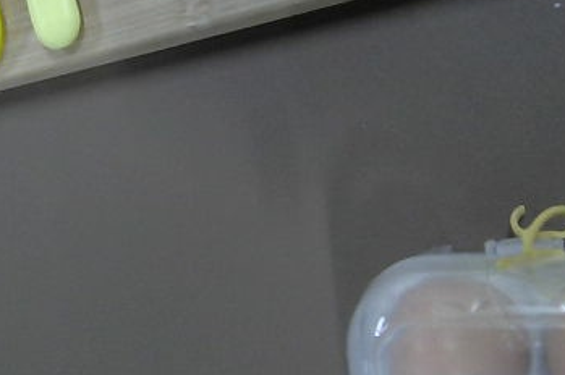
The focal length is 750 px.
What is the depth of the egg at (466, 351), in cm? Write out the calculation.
Actual size ≈ 4.0 cm
Edge pixels: (389, 351), (530, 351)
Size in pixels = 530 - 389 = 141 px
Depth = focal length * actual size / size in pixels = 750 * 4.0 / 141 = 21.3 cm
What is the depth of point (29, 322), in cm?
33.3
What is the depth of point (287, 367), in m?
0.28
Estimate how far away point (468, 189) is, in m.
0.26
